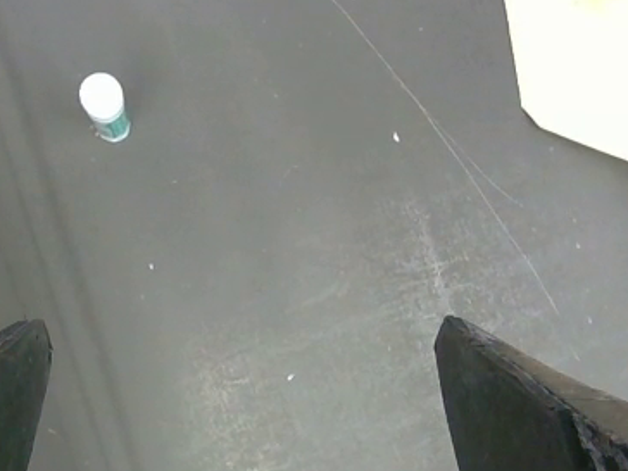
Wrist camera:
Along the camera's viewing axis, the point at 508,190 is 44.0 cm out.
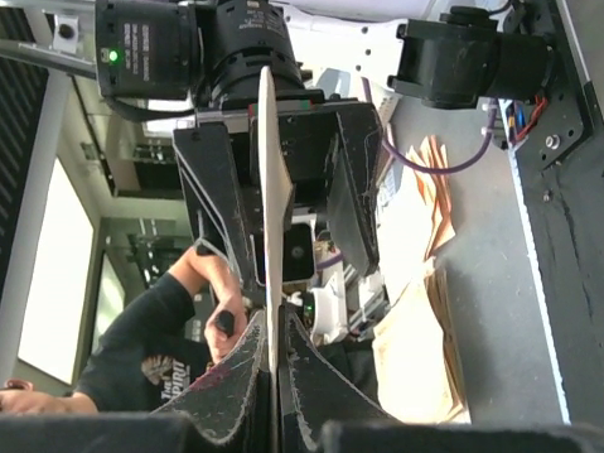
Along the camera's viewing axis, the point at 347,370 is 109.2 cm out.
